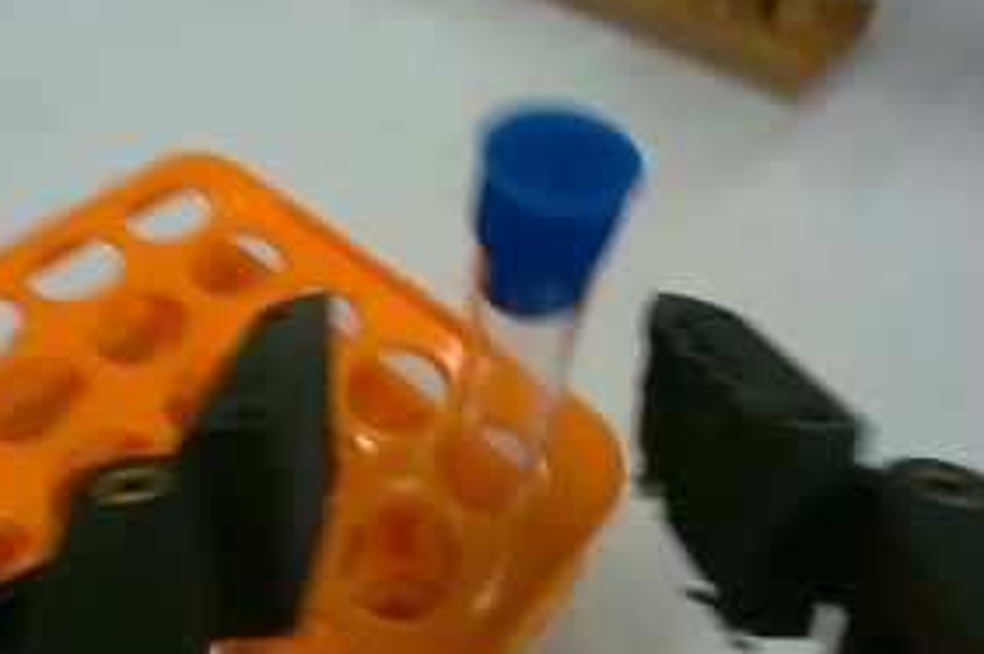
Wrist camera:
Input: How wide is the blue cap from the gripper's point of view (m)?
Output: 0.013 m
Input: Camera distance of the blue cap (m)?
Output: 0.075 m
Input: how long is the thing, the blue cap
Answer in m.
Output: 0.021 m
